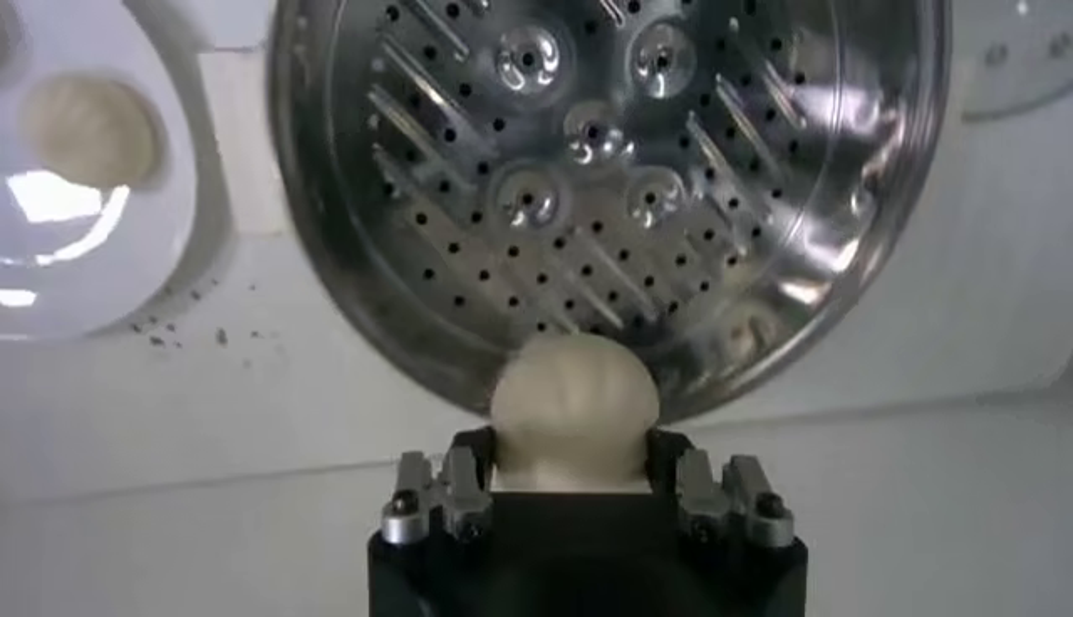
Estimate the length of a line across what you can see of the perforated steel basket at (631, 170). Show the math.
Real size ≈ 28.8 cm
Edge pixels: (292, 209), (911, 209)
Size in pixels = 911 − 292 = 619 px
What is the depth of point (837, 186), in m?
0.31
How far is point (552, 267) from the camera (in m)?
0.33
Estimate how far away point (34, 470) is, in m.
0.52
